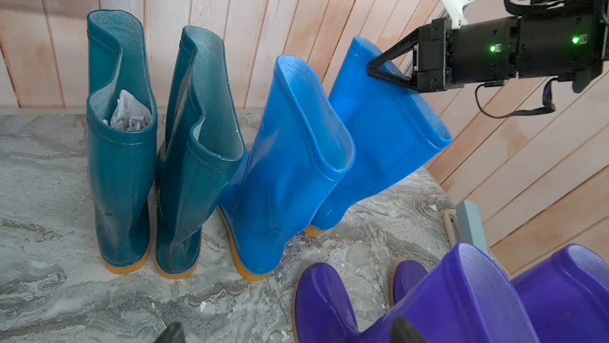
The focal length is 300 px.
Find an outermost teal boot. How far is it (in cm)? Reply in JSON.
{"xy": [120, 150], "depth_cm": 22.4}
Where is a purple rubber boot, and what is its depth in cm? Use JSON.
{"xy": [462, 306], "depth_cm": 21.5}
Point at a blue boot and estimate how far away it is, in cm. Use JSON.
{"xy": [297, 161], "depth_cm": 29.7}
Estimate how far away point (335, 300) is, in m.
0.414
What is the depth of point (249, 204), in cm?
38.8
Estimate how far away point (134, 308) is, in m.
0.377
